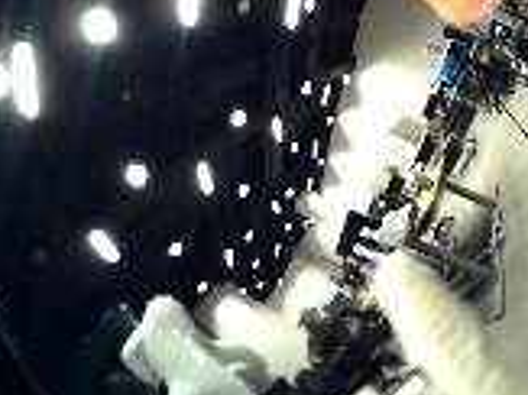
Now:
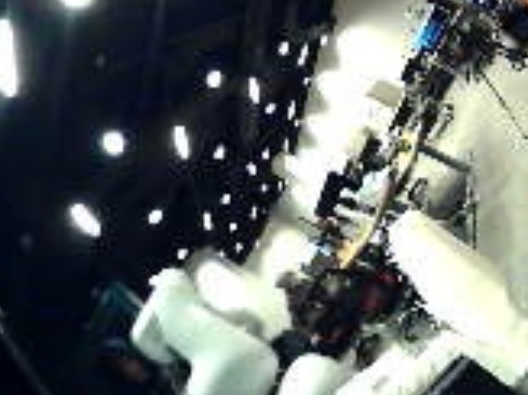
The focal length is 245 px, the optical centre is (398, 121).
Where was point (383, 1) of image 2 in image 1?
[405, 41]
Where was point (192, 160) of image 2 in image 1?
[215, 196]
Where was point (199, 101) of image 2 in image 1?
[223, 137]
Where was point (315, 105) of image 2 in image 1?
[339, 144]
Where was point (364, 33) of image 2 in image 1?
[386, 73]
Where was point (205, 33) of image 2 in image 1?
[228, 72]
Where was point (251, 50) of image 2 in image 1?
[273, 89]
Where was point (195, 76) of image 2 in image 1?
[220, 113]
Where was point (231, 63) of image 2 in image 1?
[255, 102]
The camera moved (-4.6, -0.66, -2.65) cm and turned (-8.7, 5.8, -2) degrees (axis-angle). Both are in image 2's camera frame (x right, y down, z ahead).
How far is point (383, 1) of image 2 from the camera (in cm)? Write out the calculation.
Match in image 1: (405, 41)
Lens distortion: too large to triangulate
Depth ≈ 537.9 cm
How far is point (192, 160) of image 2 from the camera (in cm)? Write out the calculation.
Match in image 1: (215, 196)
Lens distortion: too large to triangulate
Depth ≈ 365.9 cm
